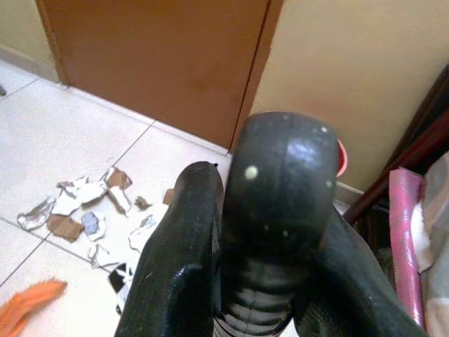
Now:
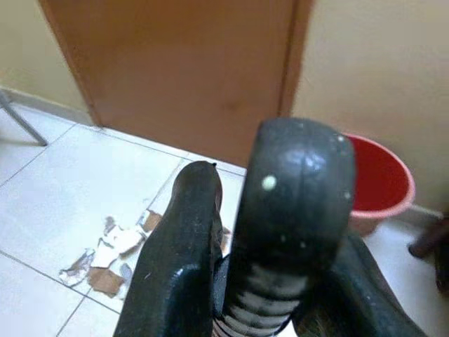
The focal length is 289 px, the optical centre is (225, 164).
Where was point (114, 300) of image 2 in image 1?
[74, 244]
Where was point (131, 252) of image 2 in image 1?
[93, 203]
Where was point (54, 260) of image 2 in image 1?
[12, 204]
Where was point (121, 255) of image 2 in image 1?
[82, 205]
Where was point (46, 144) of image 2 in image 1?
[5, 94]
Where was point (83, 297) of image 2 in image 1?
[42, 240]
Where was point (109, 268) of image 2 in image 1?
[70, 216]
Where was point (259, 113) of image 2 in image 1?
[227, 89]
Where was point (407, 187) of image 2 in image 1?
[342, 162]
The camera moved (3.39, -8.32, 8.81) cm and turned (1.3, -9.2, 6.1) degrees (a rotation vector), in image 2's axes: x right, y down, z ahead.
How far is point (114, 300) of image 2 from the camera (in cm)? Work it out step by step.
Match in image 1: (74, 244)
Lens distortion: small
With the camera's turn undone = (74, 244) rotated by (-1.3, 9.2, -6.1) degrees = (137, 258)
Parallax in y = 258 - 300 = -42 px
Pixels from centre = 258 - 164 = 94 px
Depth = (focal length × move down - pixels from centre × move ahead) / parallax = (289 × (-8.32) - 94 × 8.81) / (-42) = (-2404.48 - 828.14) / (-42) = -3232.62 / (-42) = 77.0 cm
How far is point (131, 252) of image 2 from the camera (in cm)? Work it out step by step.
Match in image 1: (93, 203)
Lens distortion: small
With the camera's turn undone = (93, 203) rotated by (-1.3, 9.2, -6.1) degrees = (150, 218)
Parallax in y = 218 - 252 = -34 px
Pixels from centre = 218 - 164 = 54 px
Depth = (focal length × move down - pixels from centre × move ahead) / parallax = (289 × (-8.32) - 54 × 8.81) / (-34) = (-2404.48 - 475.74) / (-34) = -2880.22 / (-34) = 84.7 cm
